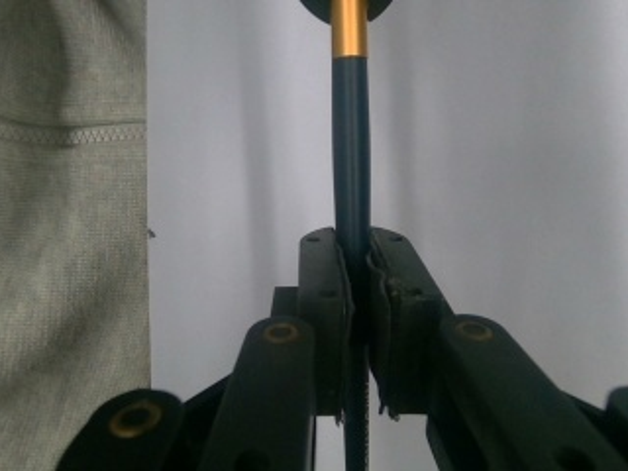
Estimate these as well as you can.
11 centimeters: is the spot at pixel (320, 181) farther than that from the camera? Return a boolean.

true

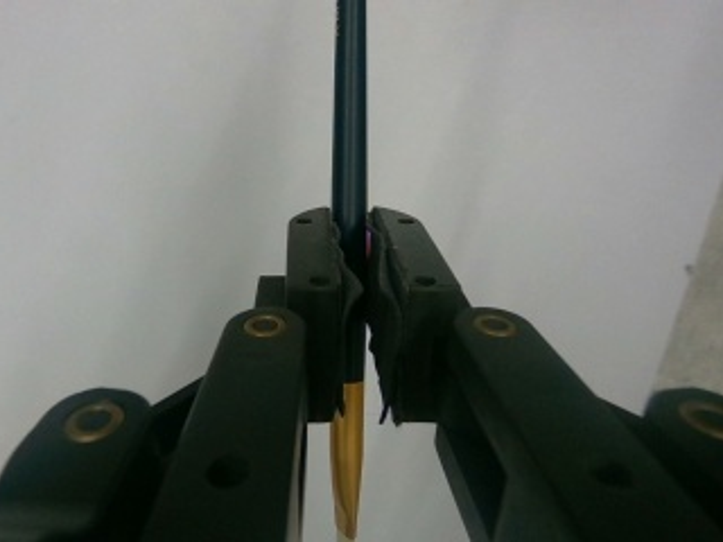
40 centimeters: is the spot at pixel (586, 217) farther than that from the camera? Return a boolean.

false

